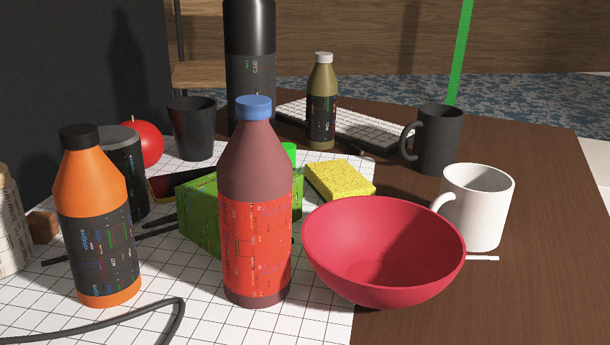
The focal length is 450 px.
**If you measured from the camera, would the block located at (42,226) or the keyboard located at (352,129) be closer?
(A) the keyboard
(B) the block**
(B) the block

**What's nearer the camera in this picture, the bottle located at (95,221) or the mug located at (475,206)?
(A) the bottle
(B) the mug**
(A) the bottle

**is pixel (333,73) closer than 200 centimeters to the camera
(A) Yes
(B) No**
(A) Yes

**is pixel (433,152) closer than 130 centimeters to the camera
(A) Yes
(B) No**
(A) Yes

